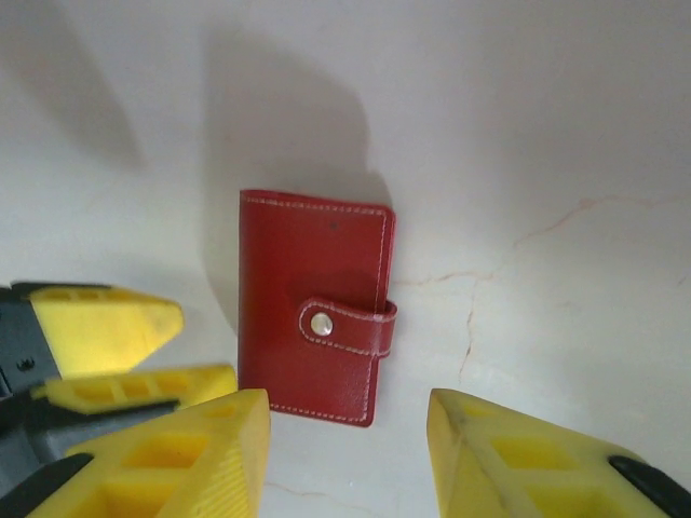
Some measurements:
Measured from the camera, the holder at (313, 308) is 18 cm away.
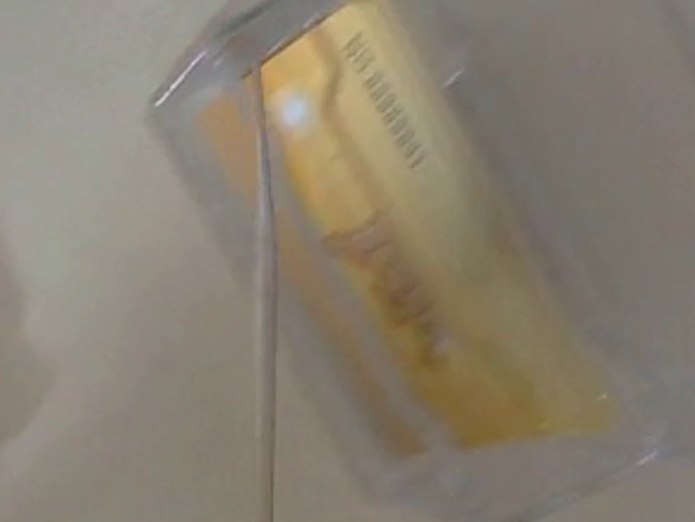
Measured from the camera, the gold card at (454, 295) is 17 cm away.
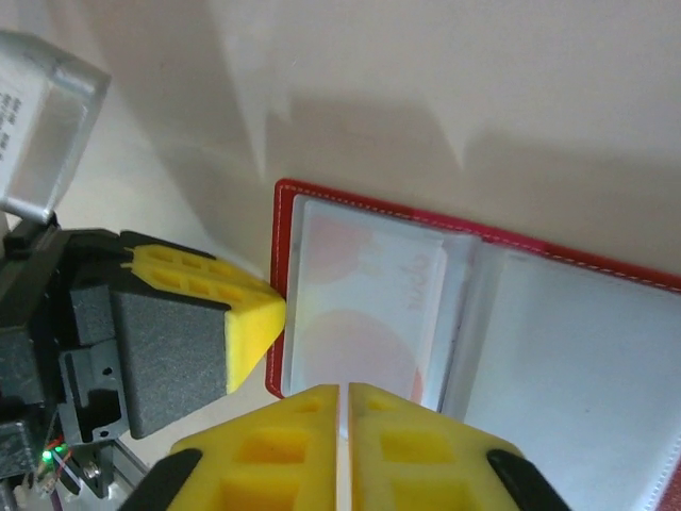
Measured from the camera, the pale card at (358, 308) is 15 cm away.
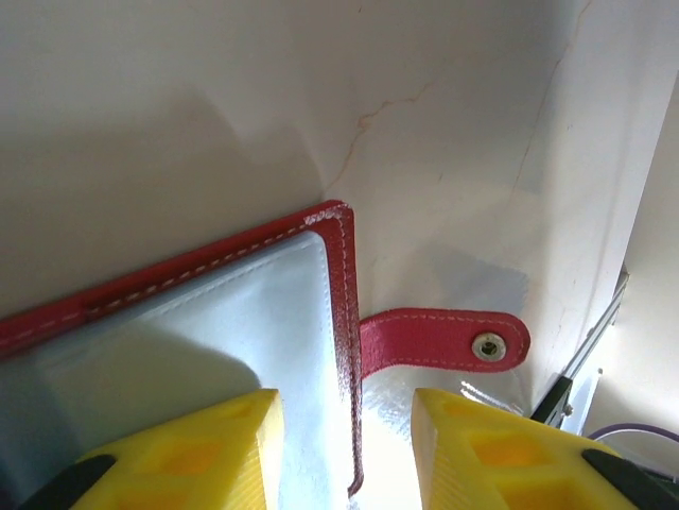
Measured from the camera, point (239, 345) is 8 cm away.
